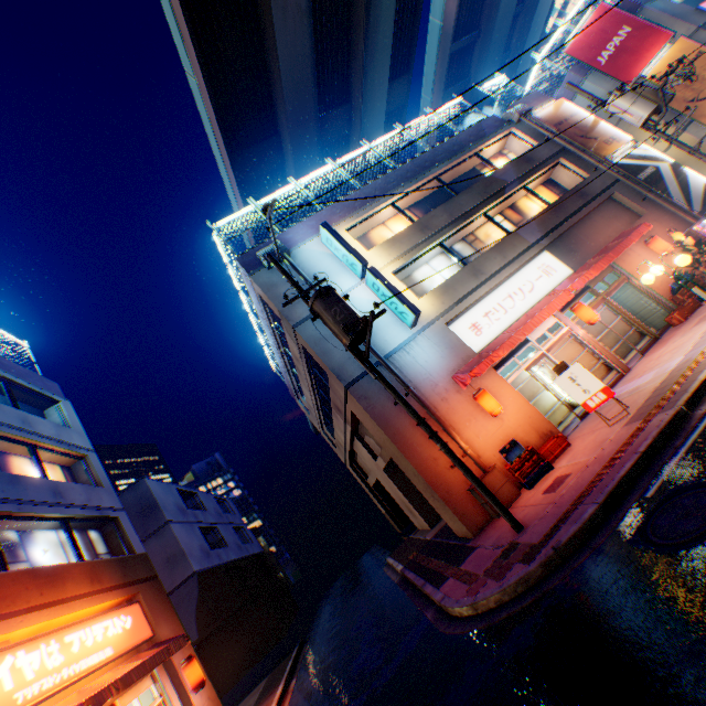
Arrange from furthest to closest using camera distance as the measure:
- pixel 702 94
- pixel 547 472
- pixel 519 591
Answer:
1. pixel 702 94
2. pixel 547 472
3. pixel 519 591

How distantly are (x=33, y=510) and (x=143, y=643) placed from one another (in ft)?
17.6

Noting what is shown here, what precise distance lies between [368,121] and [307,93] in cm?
696

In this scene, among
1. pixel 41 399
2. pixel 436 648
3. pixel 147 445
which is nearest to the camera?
pixel 436 648

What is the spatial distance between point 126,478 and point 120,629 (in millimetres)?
73235

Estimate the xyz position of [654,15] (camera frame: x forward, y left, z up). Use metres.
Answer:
(18.48, -15.80, 17.65)

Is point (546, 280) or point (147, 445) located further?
point (147, 445)

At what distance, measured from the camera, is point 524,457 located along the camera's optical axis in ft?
32.6

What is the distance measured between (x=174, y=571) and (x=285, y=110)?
2818 centimetres

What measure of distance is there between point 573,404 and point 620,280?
549 cm

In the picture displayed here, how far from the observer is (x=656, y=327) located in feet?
47.5

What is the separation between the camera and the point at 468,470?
830 centimetres

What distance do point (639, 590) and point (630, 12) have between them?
92.7 feet

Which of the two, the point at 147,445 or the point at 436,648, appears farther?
the point at 147,445

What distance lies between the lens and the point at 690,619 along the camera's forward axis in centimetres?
339

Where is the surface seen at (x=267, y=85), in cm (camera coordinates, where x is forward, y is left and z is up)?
(2309, 559, 1750)

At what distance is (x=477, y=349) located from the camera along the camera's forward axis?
41.9 ft

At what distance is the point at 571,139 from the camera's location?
17.3 metres

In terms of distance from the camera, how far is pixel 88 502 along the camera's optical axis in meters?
12.6

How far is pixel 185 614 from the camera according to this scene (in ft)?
56.3

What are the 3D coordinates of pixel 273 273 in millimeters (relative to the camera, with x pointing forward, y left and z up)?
(13812, 3129, 3129)

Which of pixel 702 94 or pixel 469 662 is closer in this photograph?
pixel 469 662

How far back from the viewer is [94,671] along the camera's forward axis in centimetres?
861
